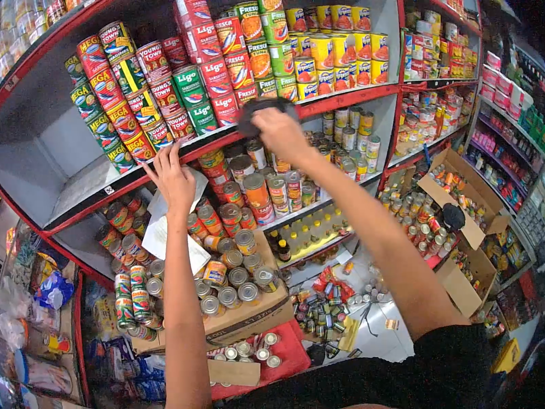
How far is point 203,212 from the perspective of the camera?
612 millimetres

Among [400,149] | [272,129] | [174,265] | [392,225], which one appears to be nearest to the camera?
[392,225]

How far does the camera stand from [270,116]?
388 millimetres

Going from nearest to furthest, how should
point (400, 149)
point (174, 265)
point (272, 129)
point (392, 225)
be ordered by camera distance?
point (392, 225)
point (174, 265)
point (272, 129)
point (400, 149)

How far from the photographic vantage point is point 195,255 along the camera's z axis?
1.695 ft

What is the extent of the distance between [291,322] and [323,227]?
0.50 meters

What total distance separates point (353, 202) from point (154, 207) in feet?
1.93

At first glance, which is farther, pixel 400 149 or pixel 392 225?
pixel 400 149

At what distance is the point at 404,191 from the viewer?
114.5 centimetres

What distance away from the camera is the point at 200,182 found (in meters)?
0.60

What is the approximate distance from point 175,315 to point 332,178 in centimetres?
35.8

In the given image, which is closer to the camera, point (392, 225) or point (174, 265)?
point (392, 225)

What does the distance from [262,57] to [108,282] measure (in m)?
0.96

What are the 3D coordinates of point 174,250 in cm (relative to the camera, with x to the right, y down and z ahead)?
(-17.7, 8.4, 34.6)

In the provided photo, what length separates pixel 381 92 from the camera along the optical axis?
50.2 cm

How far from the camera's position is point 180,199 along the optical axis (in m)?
0.38

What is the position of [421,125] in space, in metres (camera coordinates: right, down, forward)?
(0.753, -0.382, 0.788)

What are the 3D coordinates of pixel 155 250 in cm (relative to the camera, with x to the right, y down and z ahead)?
(-35.7, 14.5, 56.2)

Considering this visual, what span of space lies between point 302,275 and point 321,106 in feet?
3.94

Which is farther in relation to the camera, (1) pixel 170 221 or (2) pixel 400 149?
(2) pixel 400 149

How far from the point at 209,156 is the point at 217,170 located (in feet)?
0.17

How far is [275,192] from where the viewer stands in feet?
2.12

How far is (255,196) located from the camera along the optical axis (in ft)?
2.06
